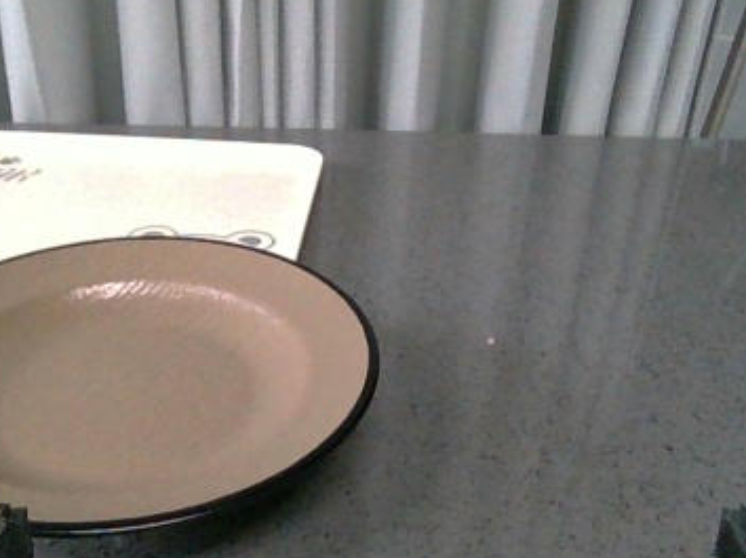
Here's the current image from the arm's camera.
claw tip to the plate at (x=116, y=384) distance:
31 cm
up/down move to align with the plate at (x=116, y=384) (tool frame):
down 14 cm
